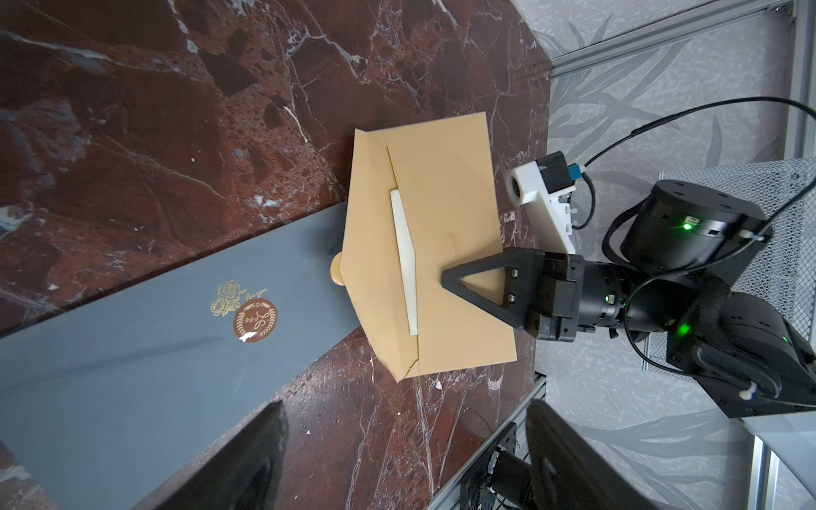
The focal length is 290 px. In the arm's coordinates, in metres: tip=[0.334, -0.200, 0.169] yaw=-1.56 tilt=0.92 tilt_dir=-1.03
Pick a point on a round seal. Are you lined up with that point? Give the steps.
Round seal: pixel (253, 323)
Spot straight below the gripper: (238, 324)
Error right in the picture ≈ 0.009 m
Error up in the picture ≈ -0.001 m
Picture right, in the arm's axes = (cos(yaw), sin(yaw)) = (cos(-1.56), sin(-1.56)) = (0.011, -1.000)
Picture up, in the arm's axes = (-sin(yaw), cos(yaw)) = (1.000, 0.011)
Move = error right × picture right + error up × picture up = 0.009 × (0.011, -1.000) + (-0.001) × (1.000, 0.011) = (-0.001, -0.009) m
Goal = tip + move = (0.334, -0.200) + (-0.001, -0.009) = (0.333, -0.209) m
Distance to move = √((-0.001)² + (-0.009)²) = 0.009 m
Lined up (within 0.02 m)? 0.009 < 0.02, so yes
